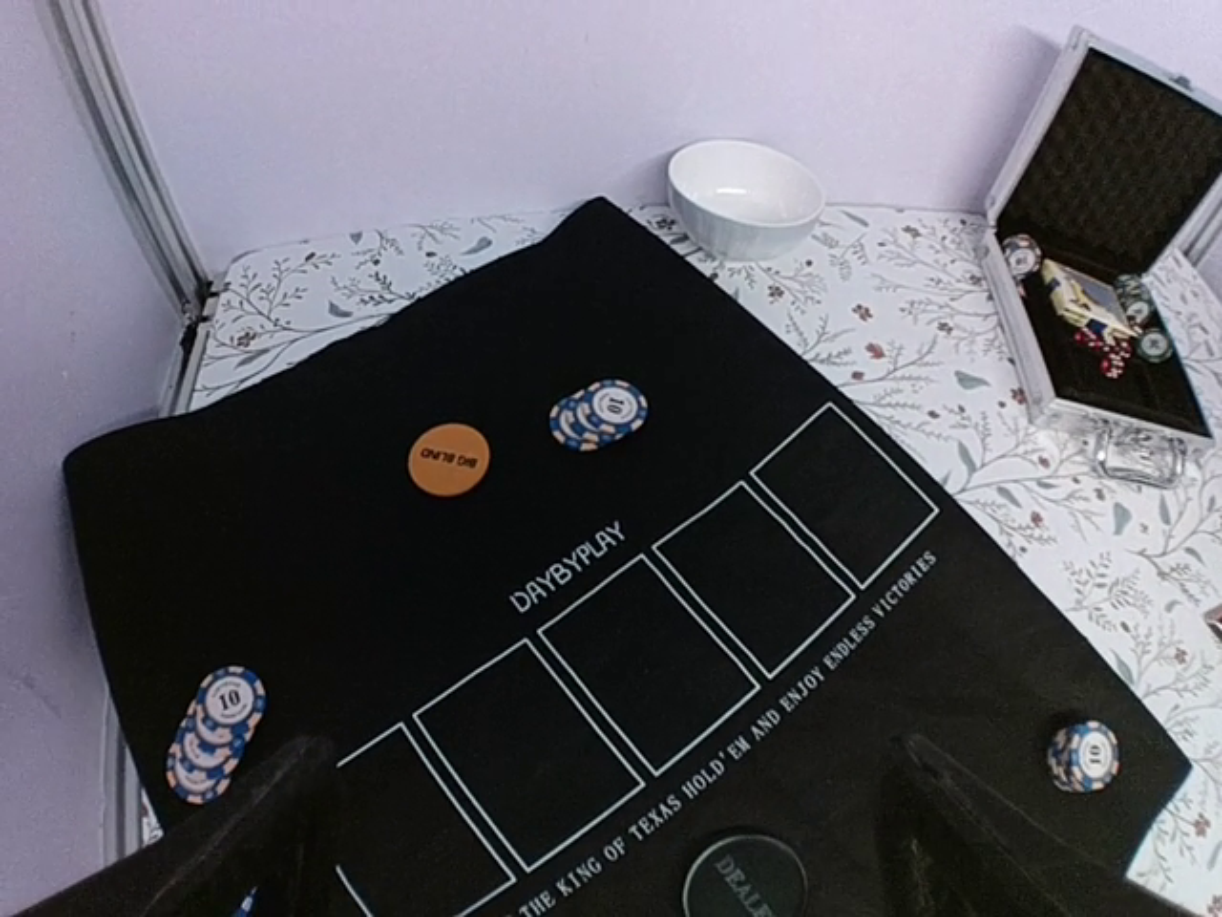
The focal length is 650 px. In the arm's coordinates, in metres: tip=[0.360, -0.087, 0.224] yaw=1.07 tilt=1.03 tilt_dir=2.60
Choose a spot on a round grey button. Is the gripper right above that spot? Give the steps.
Round grey button: at (749, 877)
Going straight down, the gripper lands at: (580, 817)
Error right in the image ≈ 0.079 m
Error up in the image ≈ -0.033 m
Image right, in the arm's axes = (cos(yaw), sin(yaw)) = (cos(1.07), sin(1.07)) = (0.480, 0.877)
Image up, in the arm's axes = (-sin(yaw), cos(yaw)) = (-0.877, 0.480)
Move = error right · image right + error up · image up = 0.079 · (0.480, 0.877) + (-0.033) · (-0.877, 0.480) = (0.067, 0.053) m
Goal = tip + move = (0.360, -0.087) + (0.067, 0.053) = (0.427, -0.034) m
Length of the move = √(0.067² + 0.053²) = 0.085 m
Lined up (within 0.02 m)? 0.085 ≥ 0.02, so no
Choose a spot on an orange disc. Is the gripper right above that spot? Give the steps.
Orange disc: at (447, 459)
Going straight down, the gripper lands at: (580, 817)
Error right in the image ≈ -0.080 m
Error up in the image ≈ 0.194 m
Image right, in the arm's axes = (cos(yaw), sin(yaw)) = (cos(1.07), sin(1.07)) = (0.480, 0.877)
Image up, in the arm's axes = (-sin(yaw), cos(yaw)) = (-0.877, 0.480)
Move = error right · image right + error up · image up = -0.080 · (0.480, 0.877) + 0.194 · (-0.877, 0.480) = (-0.209, 0.023) m
Goal = tip + move = (0.360, -0.087) + (-0.209, 0.023) = (0.151, -0.064) m
Length of the move = √((-0.209)² + 0.023²) = 0.210 m
Lined up (within 0.02 m)? 0.210 ≥ 0.02, so no
